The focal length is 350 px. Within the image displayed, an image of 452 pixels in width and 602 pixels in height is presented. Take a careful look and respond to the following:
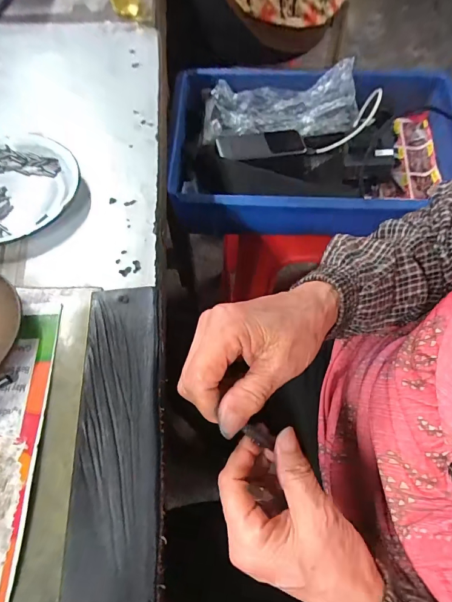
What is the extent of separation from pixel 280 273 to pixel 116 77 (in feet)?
1.543

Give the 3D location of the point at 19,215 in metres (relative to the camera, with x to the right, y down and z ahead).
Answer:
(-0.182, -0.066, 0.347)

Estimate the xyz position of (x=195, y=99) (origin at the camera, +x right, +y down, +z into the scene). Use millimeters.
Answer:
(-45, -299, 647)

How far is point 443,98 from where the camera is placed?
2.138ft

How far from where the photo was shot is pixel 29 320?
27.5cm

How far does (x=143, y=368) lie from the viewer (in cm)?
23.9

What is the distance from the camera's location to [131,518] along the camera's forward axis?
0.182m

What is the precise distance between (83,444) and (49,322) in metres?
0.107

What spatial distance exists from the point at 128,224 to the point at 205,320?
0.162m

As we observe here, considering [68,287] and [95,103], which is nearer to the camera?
[68,287]

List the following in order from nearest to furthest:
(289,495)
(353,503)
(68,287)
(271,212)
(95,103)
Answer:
(289,495)
(353,503)
(68,287)
(95,103)
(271,212)

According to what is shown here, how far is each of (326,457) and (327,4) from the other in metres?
0.894

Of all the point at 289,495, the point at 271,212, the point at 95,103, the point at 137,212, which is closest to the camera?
the point at 289,495

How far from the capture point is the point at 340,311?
251 mm

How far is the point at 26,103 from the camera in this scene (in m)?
0.458

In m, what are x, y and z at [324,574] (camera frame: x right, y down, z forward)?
(0.053, 0.148, 0.159)

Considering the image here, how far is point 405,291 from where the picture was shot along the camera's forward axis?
0.975 ft

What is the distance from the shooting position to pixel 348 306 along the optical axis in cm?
25.6

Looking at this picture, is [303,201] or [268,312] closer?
[268,312]

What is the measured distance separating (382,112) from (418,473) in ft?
2.006

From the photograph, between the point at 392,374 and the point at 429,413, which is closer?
the point at 429,413

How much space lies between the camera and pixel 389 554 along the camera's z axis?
0.217 m

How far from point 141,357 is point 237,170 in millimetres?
404
